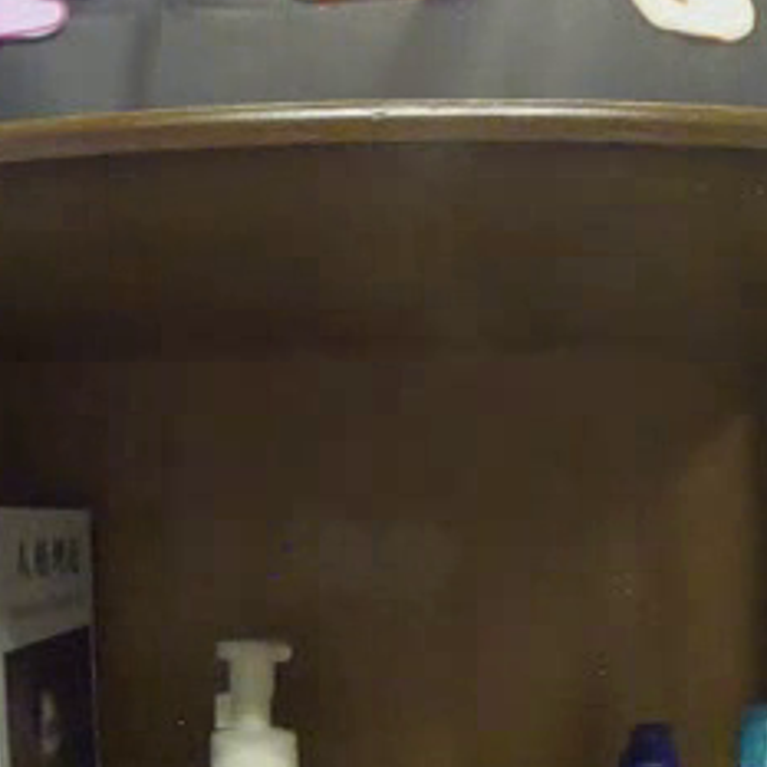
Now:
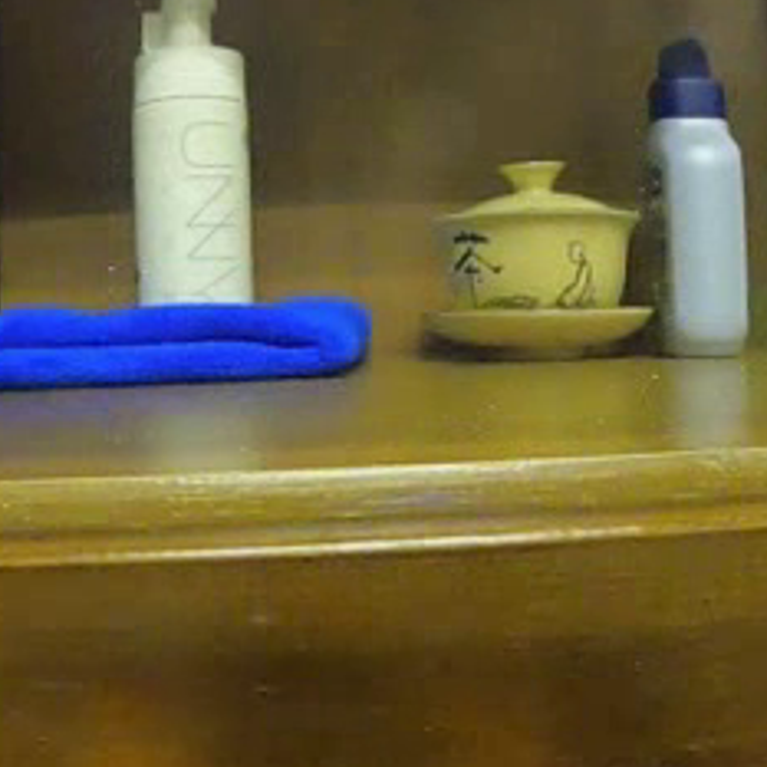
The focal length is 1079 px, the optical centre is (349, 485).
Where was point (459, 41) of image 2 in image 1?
[482, 650]
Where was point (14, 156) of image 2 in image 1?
[115, 741]
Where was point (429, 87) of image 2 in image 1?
[456, 691]
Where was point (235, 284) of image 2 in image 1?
out of view
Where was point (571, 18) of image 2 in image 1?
[579, 623]
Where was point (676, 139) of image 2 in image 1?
out of view
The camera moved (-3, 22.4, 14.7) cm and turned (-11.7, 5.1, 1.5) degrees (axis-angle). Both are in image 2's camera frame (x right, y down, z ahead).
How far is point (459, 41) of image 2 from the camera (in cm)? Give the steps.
Match in image 1: (482, 650)
Lens distortion: too large to triangulate
Depth ≈ 47.2 cm
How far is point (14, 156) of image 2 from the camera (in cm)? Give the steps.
Match in image 1: (115, 741)
Lens distortion: too large to triangulate
Depth ≈ 46.7 cm
